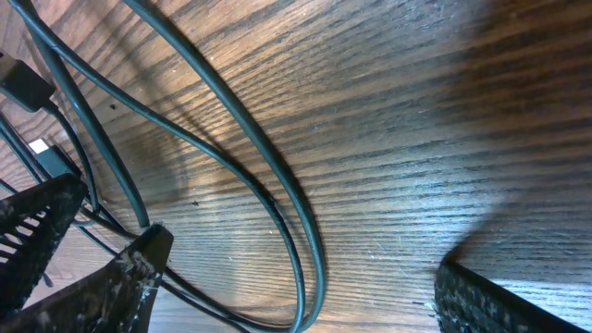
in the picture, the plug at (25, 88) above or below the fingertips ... above
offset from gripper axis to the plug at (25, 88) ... 118 millimetres left / 48 millimetres up
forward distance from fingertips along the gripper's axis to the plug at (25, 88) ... 60 millimetres
